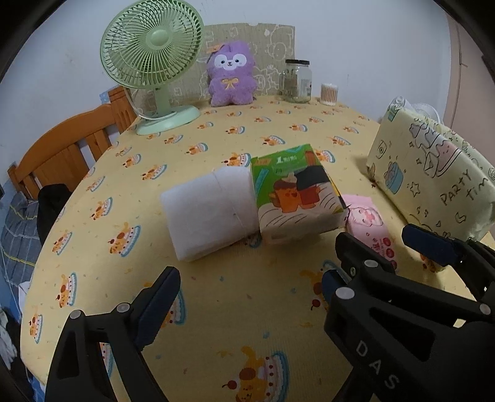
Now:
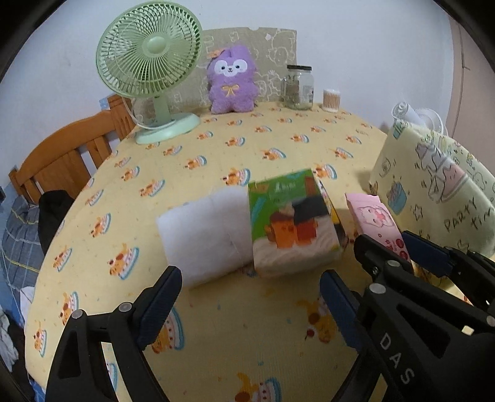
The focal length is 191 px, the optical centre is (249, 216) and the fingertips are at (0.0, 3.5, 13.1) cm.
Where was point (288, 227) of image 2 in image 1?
[291, 193]
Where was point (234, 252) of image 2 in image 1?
[237, 222]
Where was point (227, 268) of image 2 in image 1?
[230, 238]
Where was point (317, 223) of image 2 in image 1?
[320, 189]
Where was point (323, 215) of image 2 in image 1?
[324, 182]
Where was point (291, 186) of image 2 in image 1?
[293, 159]
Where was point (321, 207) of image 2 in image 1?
[322, 175]
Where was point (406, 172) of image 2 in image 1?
[401, 151]
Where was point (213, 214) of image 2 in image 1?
[217, 187]
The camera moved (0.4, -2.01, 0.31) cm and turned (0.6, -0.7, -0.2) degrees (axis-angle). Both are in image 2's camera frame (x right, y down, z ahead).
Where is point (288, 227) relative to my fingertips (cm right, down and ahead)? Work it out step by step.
In image 1: (291, 193)
Lens distortion: small
Corrected for the turn = (291, 193) rotated by (-0.6, 0.7, 0.2) degrees = (293, 195)
Shift in y = 195 - 227 = -32 px
Pixels from centre = 195 - 216 = -21 px
Depth = (focal length * move down - pixels from centre * move ahead) / shift = (191 * (-2.01) - (-21) * 0.31) / (-32) = (-383.91 - (-6.51)) / (-32) = -377.4 / (-32) = 11.8 cm
Right of the camera = (x - centre x) * depth / focal length = (288 - 249) * 11.8 / 191 = 2.4 cm
Down from the camera = (y - centre y) * depth / focal length = (227 - 216) * 11.8 / 191 = 0.7 cm
From the fingertips = (right, down, depth) - fingertips = (2.4, 0.7, 11.8) - (0.0, 3.5, 13.1) = (2.4, -2.8, -1.3) cm
Between the fingers? no
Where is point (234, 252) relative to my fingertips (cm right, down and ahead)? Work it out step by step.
In image 1: (237, 222)
Lens distortion: small
Corrected for the turn = (237, 222) rotated by (-0.6, 0.7, 0.2) degrees = (239, 224)
Shift in y = 224 - 252 = -28 px
Pixels from centre = 224 - 216 = 8 px
Depth = (focal length * move down - pixels from centre * move ahead) / shift = (191 * (-2.01) - 8 * 0.31) / (-28) = (-383.91 - 2.48) / (-28) = -386.39 / (-28) = 13.8 cm
Right of the camera = (x - centre x) * depth / focal length = (234 - 249) * 13.8 / 191 = -1.1 cm
Down from the camera = (y - centre y) * depth / focal length = (252 - 216) * 13.8 / 191 = 2.6 cm
From the fingertips = (right, down, depth) - fingertips = (-1.1, 2.6, 13.8) - (0.0, 3.5, 13.1) = (-1.1, -0.9, 0.7) cm
Between the fingers? maybe
